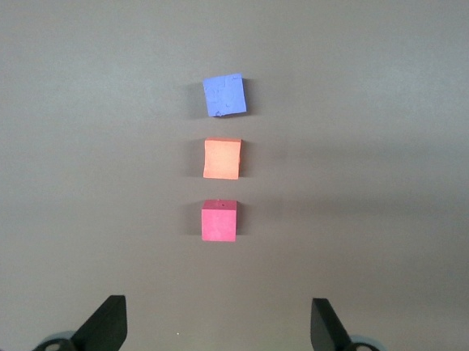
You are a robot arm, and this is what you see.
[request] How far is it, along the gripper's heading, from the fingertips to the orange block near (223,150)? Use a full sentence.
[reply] Projected onto the approach axis, the distance from the fingertips to the orange block near (223,150) comes to 0.365 m.
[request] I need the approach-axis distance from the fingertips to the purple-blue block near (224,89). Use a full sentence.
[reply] Projected onto the approach axis, the distance from the fingertips to the purple-blue block near (224,89) comes to 0.347 m.
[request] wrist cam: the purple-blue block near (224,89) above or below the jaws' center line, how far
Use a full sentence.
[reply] The tool-frame vertical offset from the gripper line to the purple-blue block near (224,89) comes out to 0.203 m up.
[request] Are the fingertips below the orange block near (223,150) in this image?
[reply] Yes.
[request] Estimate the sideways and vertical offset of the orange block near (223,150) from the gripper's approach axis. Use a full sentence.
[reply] In gripper coordinates, pointing the fingers straight at the orange block near (223,150) calls for a shift of 0.017 m left and 0.109 m up.
